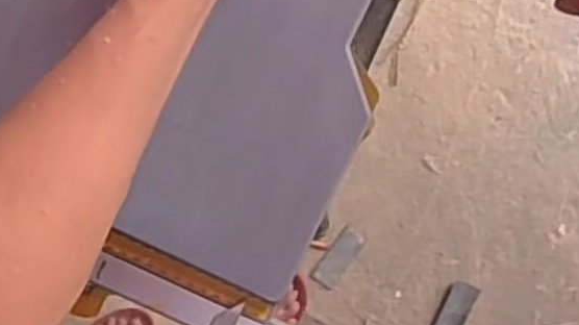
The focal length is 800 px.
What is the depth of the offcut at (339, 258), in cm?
141.7
